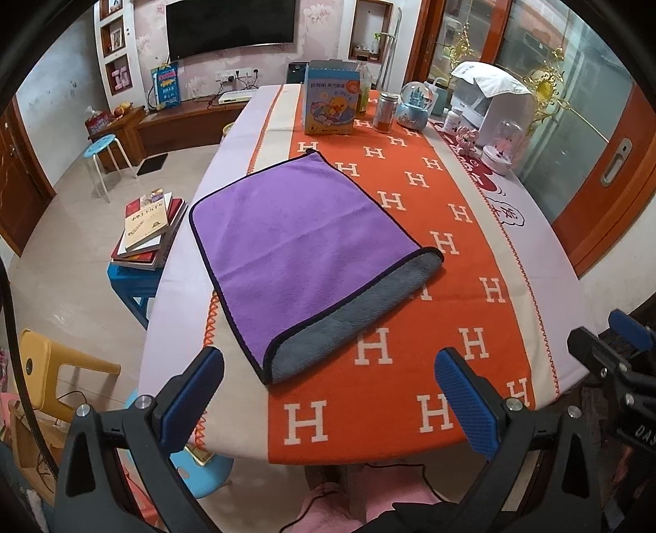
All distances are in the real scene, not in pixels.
**Question:** Distance, the spot at (x=480, y=264) to the spot at (x=284, y=260)?
**Answer:** 32.5 cm

**Question:** Which is farther out, the spot at (x=507, y=210) or the spot at (x=383, y=128)?
**Answer:** The spot at (x=383, y=128)

**Question:** Say whether the spot at (x=480, y=264) sits closer to the lens than the spot at (x=314, y=394) does. Yes or no?
**Answer:** No

**Question:** What distance separates the spot at (x=284, y=260) from the camera?
**Answer:** 33.7 cm

**Question:** What's the distance from my viewpoint to the spot at (x=426, y=215)?
**Answer:** 42.5 cm

